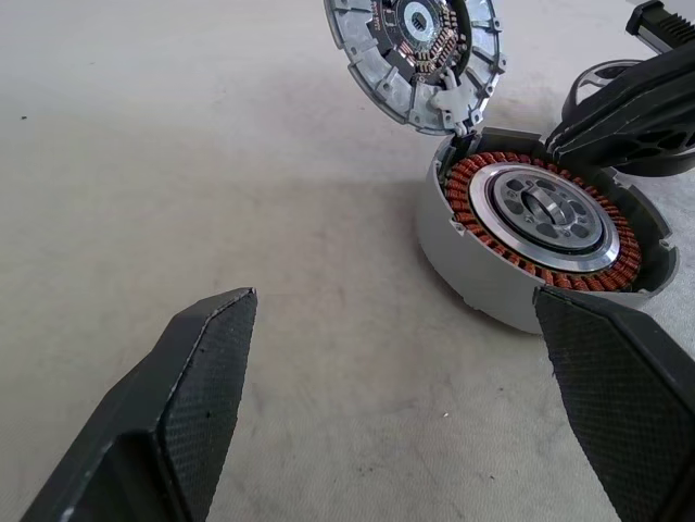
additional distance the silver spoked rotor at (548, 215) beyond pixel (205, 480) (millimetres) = 65
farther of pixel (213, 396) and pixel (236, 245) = pixel (236, 245)
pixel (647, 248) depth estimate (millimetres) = 138
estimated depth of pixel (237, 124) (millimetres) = 169
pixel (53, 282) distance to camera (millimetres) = 111
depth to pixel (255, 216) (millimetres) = 140
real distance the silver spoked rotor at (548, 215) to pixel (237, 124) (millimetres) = 120
